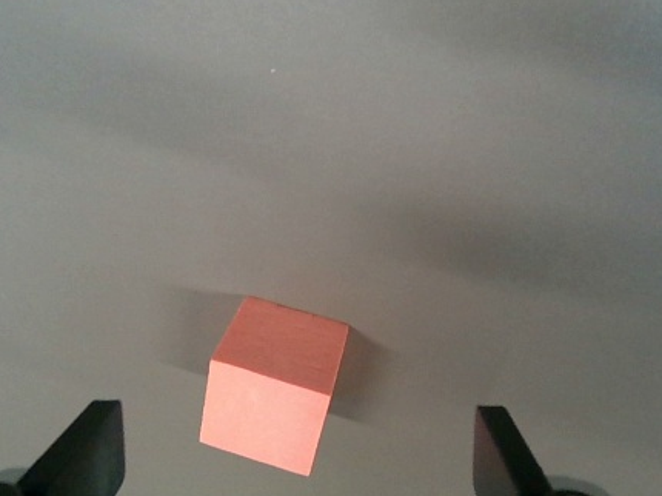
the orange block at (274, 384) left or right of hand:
Left
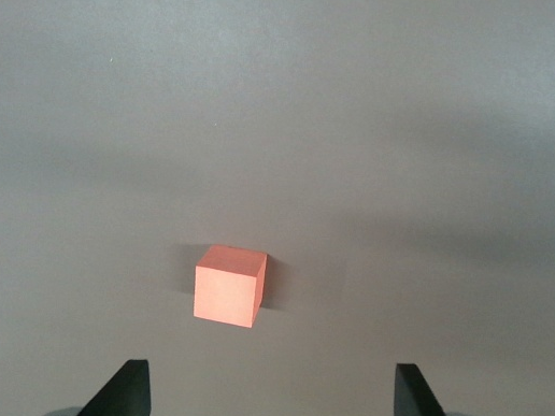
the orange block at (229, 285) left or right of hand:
Left
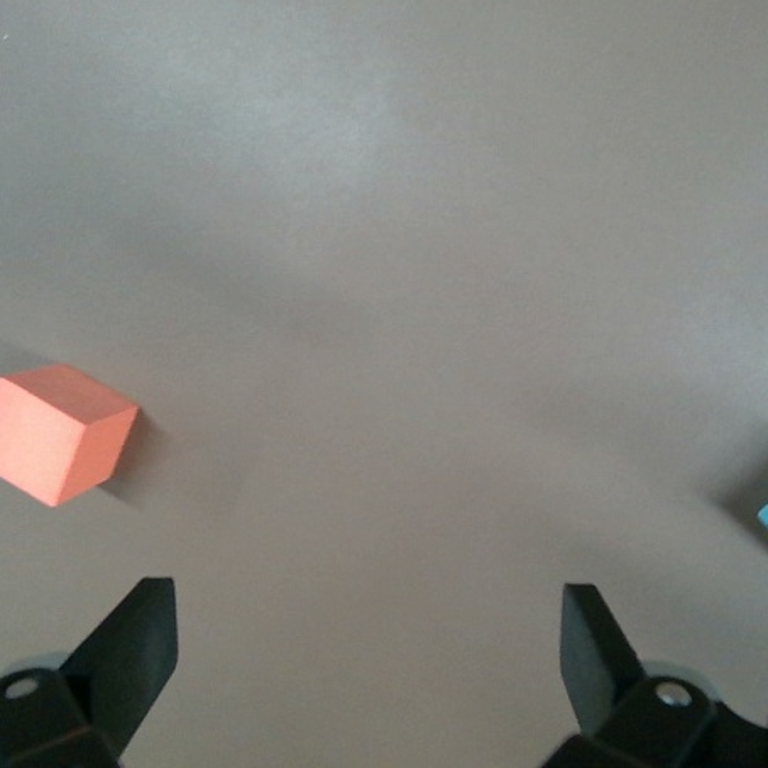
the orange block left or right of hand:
Left
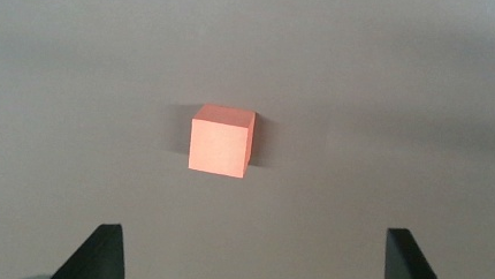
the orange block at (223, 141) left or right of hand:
Left
